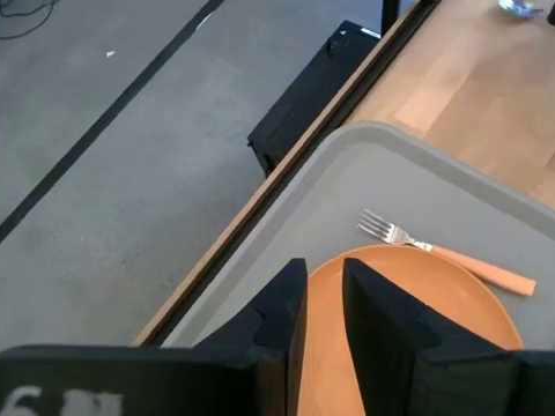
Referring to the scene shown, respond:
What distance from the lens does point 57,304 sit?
1.409 m

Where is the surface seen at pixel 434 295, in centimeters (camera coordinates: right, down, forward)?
(17.6, 9.8, 41.3)

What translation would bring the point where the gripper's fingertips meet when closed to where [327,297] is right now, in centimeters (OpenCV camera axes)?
(4.5, 8.4, 32.3)

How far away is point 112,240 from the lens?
4.836 feet

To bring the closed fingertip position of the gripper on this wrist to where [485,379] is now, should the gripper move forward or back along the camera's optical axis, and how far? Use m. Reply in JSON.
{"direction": "back", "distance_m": 0.069}

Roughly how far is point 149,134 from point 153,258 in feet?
1.894

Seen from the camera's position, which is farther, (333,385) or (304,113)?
(304,113)

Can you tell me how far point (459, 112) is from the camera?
0.509 meters

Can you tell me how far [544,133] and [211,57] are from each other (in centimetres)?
158.5

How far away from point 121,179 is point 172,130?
0.990 feet

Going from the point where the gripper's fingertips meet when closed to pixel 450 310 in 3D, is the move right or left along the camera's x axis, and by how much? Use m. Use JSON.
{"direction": "right", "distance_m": 0.178}

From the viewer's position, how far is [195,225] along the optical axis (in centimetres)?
142.8

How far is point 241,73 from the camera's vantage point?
1.700 meters

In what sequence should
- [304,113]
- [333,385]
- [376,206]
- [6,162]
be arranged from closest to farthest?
[333,385] < [376,206] < [304,113] < [6,162]

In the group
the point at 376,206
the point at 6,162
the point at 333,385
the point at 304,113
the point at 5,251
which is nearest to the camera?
the point at 333,385

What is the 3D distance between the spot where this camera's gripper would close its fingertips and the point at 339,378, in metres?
0.343

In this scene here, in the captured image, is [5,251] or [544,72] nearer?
[544,72]

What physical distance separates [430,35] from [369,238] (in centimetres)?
34.6

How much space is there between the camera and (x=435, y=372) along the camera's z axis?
5.1 cm

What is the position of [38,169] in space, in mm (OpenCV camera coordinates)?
(-1075, -174, 1705)

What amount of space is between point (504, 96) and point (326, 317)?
1.274ft

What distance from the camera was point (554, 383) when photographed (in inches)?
1.35

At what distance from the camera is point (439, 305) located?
1.347ft

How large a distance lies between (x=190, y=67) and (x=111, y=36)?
0.553m

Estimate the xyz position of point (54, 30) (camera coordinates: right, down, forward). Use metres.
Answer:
(-1.223, -0.975, 2.082)

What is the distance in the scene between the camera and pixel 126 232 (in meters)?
1.477

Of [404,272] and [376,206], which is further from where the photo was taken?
[376,206]
